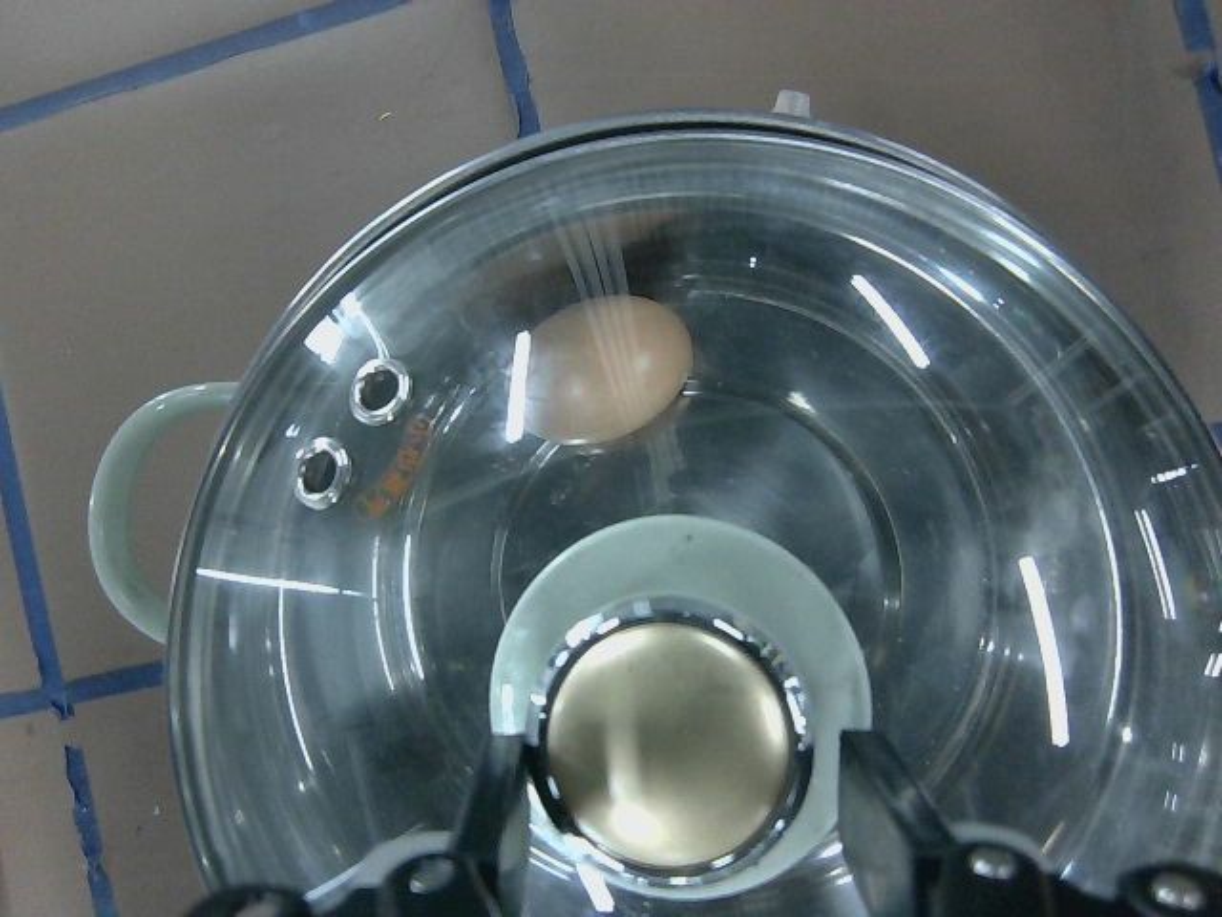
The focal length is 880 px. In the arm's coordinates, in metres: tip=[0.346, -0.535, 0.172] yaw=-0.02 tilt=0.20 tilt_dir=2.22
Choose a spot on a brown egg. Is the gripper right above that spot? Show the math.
Brown egg: at (613, 354)
Where the gripper would land: (681, 785)
Offset right in the picture ≈ -0.024 m
Offset up in the picture ≈ 0.098 m
Picture right, in the arm's axes = (cos(yaw), sin(yaw)) = (cos(-0.02), sin(-0.02)) = (1.000, -0.020)
Picture up, in the arm's axes = (-sin(yaw), cos(yaw)) = (0.020, 1.000)
Move = offset right × picture right + offset up × picture up = -0.024 × (1.000, -0.020) + 0.098 × (0.020, 1.000) = (-0.022, 0.098) m
Target = tip + move = (0.346, -0.535) + (-0.022, 0.098) = (0.324, -0.437) m
Distance to move = √((-0.022)² + 0.098²) = 0.100 m
Lined up (within 0.02 m)? 0.100 ≥ 0.02, so no
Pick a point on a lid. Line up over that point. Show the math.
Lid: at (774, 335)
Where the gripper would land: (681, 785)
Offset right in the picture ≈ 0.024 m
Offset up in the picture ≈ 0.101 m
Picture right, in the arm's axes = (cos(yaw), sin(yaw)) = (cos(-0.02), sin(-0.02)) = (1.000, -0.020)
Picture up, in the arm's axes = (-sin(yaw), cos(yaw)) = (0.020, 1.000)
Move = offset right × picture right + offset up × picture up = 0.024 × (1.000, -0.020) + 0.101 × (0.020, 1.000) = (0.026, 0.101) m
Target = tip + move = (0.346, -0.535) + (0.026, 0.101) = (0.372, -0.434) m
Distance to move = √(0.026² + 0.101²) = 0.104 m
Lined up before moving (within 0.02 m)? 0.104 ≥ 0.02, so no
